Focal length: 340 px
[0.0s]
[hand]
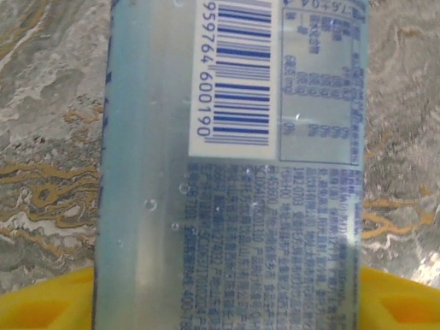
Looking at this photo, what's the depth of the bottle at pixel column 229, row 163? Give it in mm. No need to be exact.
57 millimeters
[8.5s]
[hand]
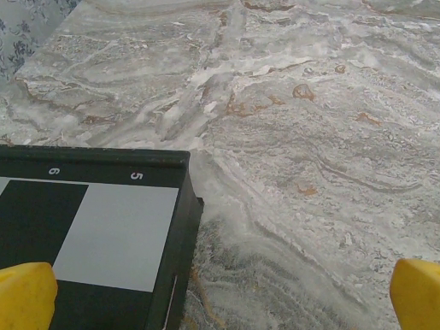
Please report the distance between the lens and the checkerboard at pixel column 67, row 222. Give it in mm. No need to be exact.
131 millimeters
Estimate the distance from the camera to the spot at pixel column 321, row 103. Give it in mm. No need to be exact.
209 millimeters
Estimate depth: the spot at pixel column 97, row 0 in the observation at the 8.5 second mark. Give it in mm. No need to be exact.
336 millimeters
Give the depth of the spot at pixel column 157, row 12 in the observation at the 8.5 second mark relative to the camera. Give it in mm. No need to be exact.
304 millimeters
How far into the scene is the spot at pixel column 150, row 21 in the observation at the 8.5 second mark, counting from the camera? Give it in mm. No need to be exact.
296 millimeters
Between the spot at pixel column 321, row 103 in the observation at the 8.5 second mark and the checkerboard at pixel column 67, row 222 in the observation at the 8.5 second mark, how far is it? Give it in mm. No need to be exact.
158 millimeters
